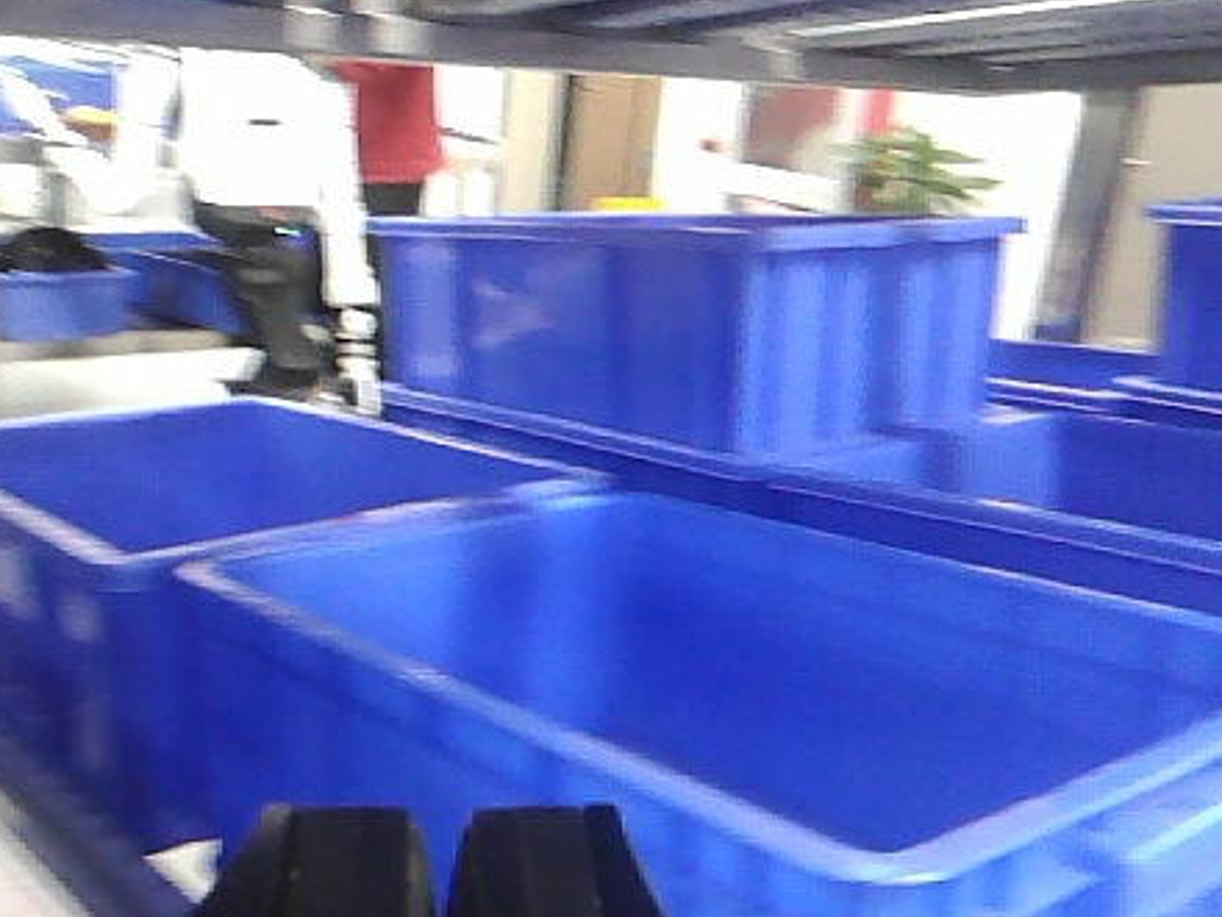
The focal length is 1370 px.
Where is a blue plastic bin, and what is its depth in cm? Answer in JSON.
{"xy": [723, 332], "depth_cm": 91.3}
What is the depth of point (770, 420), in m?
0.93
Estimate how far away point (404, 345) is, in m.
1.24
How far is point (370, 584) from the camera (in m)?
0.75
